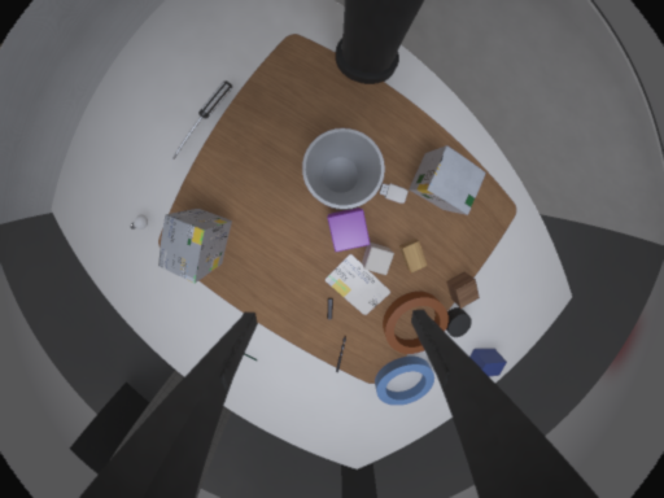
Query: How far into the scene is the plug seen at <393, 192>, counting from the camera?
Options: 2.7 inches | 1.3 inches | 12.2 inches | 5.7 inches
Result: 12.2 inches
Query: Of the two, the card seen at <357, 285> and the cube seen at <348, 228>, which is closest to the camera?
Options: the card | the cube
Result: the cube
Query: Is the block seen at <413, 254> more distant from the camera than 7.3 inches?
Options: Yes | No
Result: Yes
